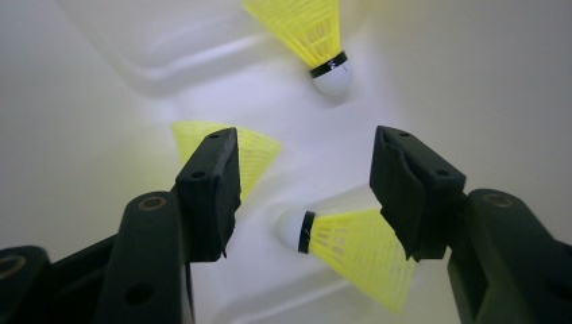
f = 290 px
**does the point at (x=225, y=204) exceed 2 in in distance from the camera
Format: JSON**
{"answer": true}

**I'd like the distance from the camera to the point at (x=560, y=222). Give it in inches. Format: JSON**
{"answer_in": 8.7}

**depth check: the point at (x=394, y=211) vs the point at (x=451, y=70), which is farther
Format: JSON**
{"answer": "point at (x=451, y=70)"}

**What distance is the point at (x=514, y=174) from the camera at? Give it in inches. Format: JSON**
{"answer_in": 8.7}

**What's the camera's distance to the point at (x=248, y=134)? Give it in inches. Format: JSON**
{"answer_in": 8.1}

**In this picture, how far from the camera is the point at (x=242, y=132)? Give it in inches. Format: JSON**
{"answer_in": 8.1}

